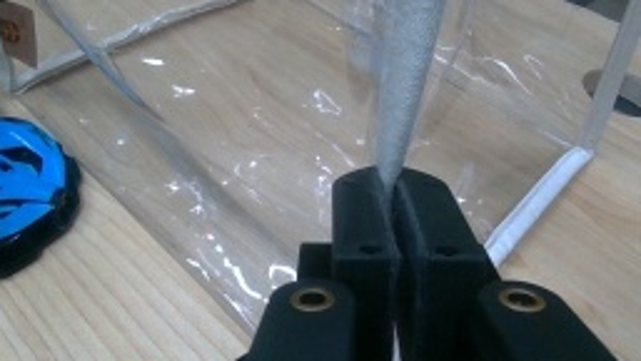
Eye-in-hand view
Q1. For the spot at pixel x=165, y=324 and the spot at pixel x=71, y=163, whose distance to the camera is larger?
A1. Probably the spot at pixel x=71, y=163.

Q2. Distance from camera: which is greater, the spot at pixel x=512, y=165 or the spot at pixel x=362, y=26?
A2. The spot at pixel x=362, y=26 is further.

Q3. As seen in the photo, which lies farther from the camera: the spot at pixel x=133, y=349 or the spot at pixel x=485, y=295?
A3. I think the spot at pixel x=133, y=349.

Q4. distance the spot at pixel x=133, y=349 and the spot at pixel x=71, y=163
[centimeters]
A4. roughly 9.4 centimetres

Q5. Checking: how far is the spot at pixel x=534, y=163 from my camera right now? [centimeters]
A5. That's 27.7 centimetres.

